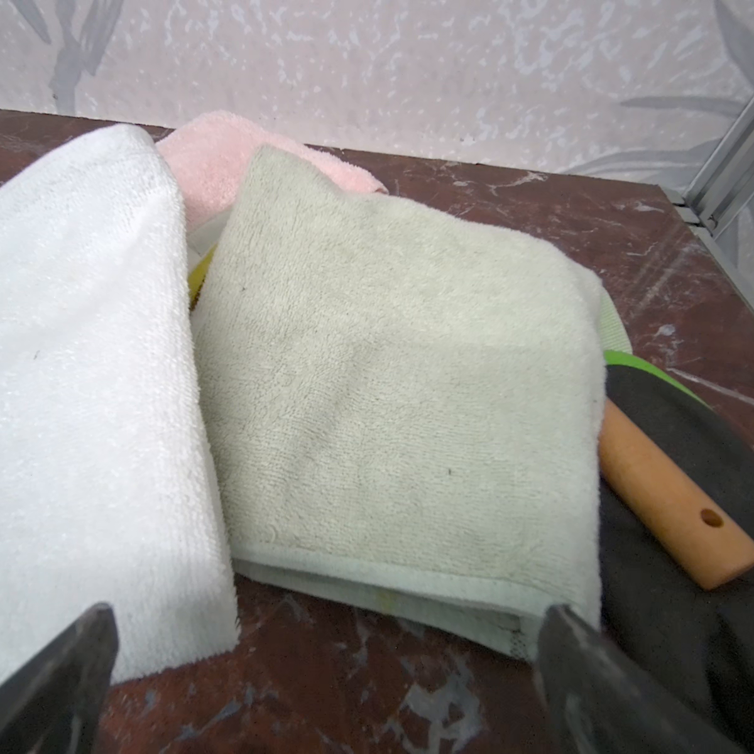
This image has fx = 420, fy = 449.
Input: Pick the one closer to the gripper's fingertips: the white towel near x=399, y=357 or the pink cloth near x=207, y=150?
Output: The white towel
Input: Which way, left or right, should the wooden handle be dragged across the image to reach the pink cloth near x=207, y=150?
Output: Left
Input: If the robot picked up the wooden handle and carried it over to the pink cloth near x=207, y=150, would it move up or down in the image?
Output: Up
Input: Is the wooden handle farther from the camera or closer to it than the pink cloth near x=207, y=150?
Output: Closer
